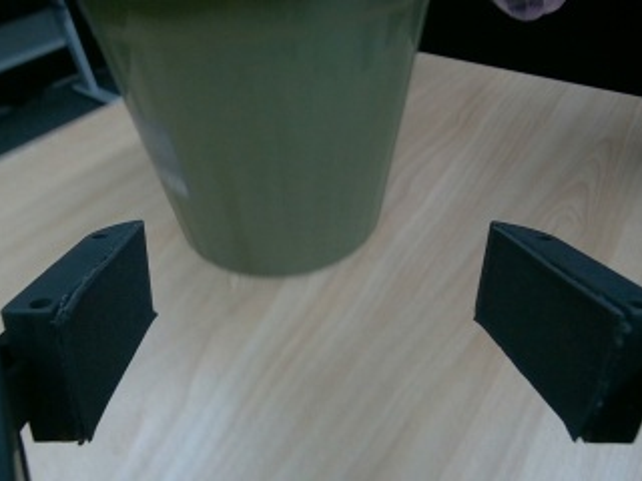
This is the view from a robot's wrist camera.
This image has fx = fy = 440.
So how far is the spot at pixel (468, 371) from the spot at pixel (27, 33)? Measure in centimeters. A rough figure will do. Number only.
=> 212
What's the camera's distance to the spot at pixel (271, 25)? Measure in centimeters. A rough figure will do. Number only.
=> 18
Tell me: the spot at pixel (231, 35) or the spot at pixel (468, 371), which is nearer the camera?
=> spot at pixel (231, 35)
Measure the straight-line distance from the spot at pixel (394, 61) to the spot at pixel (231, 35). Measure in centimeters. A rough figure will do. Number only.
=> 9
